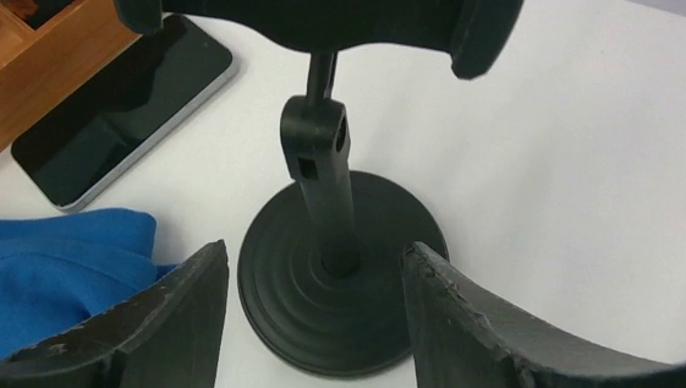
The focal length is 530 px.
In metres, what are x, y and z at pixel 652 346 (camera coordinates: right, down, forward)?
(0.152, 0.075, 0.265)

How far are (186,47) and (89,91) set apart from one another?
6.9 centimetres

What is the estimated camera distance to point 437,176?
309 millimetres

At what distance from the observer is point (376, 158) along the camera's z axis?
316mm

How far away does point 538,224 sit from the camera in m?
0.294

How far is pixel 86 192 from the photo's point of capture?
12.13 inches

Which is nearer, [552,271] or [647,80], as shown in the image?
[552,271]

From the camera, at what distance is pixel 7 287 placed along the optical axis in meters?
0.239

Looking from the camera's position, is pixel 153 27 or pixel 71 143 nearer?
pixel 153 27

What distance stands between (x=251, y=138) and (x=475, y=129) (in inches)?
5.37

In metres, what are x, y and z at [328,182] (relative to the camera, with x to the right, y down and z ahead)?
(-0.005, -0.004, 0.170)

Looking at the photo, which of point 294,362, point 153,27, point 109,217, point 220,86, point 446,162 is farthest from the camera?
point 220,86

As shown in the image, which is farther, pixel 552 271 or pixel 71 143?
pixel 71 143

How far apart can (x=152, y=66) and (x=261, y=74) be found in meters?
0.072

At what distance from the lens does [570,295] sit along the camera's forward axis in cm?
27.7

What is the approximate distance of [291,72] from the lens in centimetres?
34.6

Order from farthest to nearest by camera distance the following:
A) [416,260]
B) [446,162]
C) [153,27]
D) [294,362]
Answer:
[446,162] > [294,362] > [416,260] > [153,27]

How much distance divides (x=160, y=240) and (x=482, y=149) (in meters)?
0.195

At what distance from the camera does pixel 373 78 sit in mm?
340

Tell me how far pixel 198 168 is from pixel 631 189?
0.820 feet

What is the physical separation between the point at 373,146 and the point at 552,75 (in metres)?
0.122

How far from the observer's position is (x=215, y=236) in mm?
299

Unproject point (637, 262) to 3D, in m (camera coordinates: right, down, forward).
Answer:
(0.154, 0.036, 0.283)
